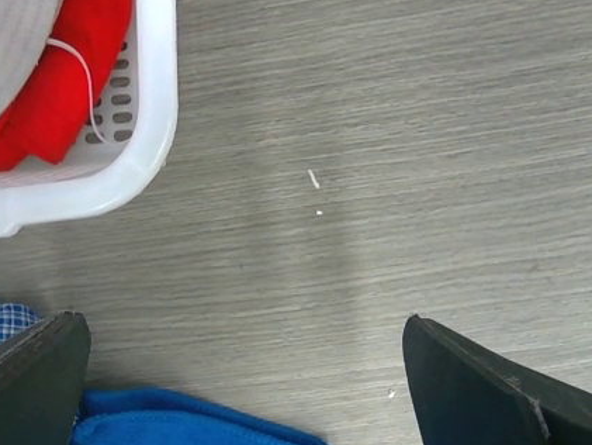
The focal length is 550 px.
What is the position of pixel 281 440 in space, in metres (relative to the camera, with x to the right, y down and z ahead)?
(-0.007, 0.112, 0.279)

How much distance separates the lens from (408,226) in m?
0.291

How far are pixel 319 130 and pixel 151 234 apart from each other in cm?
10.5

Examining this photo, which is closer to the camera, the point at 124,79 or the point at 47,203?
the point at 47,203

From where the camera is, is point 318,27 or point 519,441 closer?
point 519,441

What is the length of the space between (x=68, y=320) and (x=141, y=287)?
163 mm

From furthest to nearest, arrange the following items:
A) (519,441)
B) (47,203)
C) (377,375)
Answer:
(377,375) > (47,203) > (519,441)

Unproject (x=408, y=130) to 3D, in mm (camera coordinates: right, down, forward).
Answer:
(58, -47, 294)

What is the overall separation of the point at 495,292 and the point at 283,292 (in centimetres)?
10.9

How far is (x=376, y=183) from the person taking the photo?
293mm

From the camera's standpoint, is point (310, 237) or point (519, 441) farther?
point (310, 237)

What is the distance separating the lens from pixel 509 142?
292mm

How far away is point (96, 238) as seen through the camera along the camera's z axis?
293mm

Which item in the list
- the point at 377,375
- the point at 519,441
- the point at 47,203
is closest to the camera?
the point at 519,441

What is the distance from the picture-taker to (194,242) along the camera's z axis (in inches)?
11.52

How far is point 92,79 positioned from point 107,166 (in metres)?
0.102

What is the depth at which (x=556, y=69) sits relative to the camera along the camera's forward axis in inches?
11.56

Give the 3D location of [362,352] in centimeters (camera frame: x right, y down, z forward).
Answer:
(3.4, 6.8, 28.8)

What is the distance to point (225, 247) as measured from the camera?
292 mm

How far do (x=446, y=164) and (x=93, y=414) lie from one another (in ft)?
0.725

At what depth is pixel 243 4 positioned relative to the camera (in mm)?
299

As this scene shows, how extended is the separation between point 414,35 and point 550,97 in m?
0.076

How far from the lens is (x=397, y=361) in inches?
11.31
